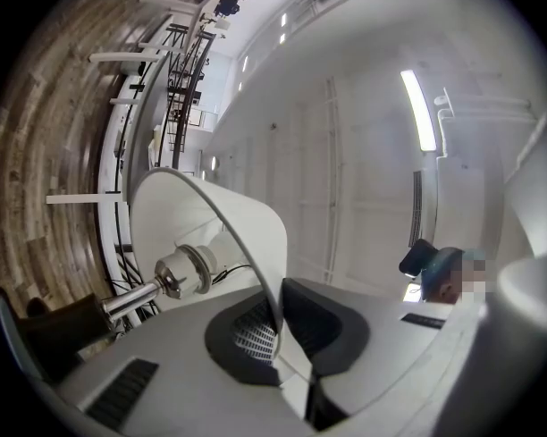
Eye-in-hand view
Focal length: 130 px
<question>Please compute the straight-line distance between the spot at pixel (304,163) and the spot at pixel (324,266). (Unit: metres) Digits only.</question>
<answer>2.18</answer>
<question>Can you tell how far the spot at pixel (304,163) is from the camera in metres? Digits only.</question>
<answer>2.71</answer>
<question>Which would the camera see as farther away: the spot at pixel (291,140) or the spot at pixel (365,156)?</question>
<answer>spot at pixel (291,140)</answer>
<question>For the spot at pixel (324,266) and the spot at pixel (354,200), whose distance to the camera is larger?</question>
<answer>spot at pixel (324,266)</answer>
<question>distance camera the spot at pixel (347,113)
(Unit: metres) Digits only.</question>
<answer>1.84</answer>
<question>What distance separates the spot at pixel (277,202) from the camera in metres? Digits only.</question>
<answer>3.50</answer>
